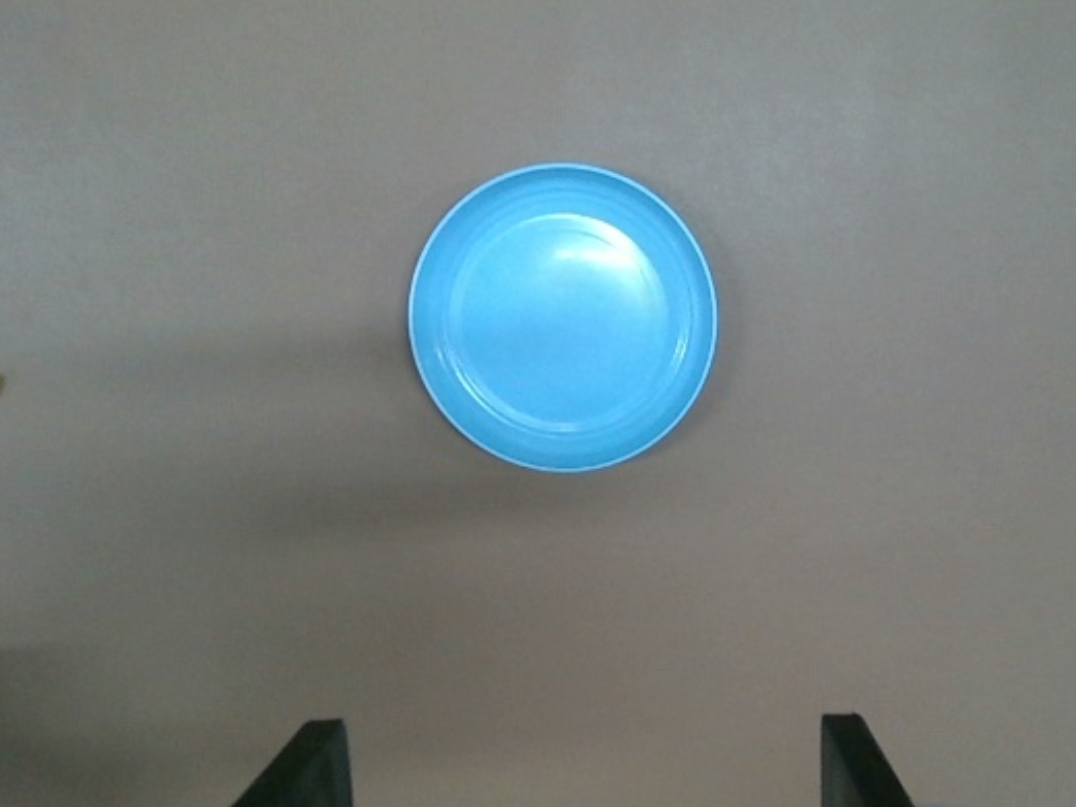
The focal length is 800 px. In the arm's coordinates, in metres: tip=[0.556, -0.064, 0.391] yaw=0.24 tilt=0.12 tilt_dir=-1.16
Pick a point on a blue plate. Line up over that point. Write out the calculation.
Blue plate: pixel (562, 316)
Spot straight below the gripper: (607, 393)
Error right in the picture: about -0.029 m
Error up in the picture: about 0.051 m
Picture right, in the arm's axes = (cos(yaw), sin(yaw)) = (cos(0.24), sin(0.24)) = (0.971, 0.238)
Picture up, in the arm's axes = (-sin(yaw), cos(yaw)) = (-0.238, 0.971)
Move = error right * picture right + error up * picture up = -0.029 * (0.971, 0.238) + 0.051 * (-0.238, 0.971) = (-0.040, 0.043) m
Target = tip + move = (0.556, -0.064) + (-0.040, 0.043) = (0.516, -0.021) m
Length of the move = sqrt((-0.040)^2 + 0.043^2) = 0.059 m
Lined up already (within 0.02 m)? 0.059 >= 0.02, so no
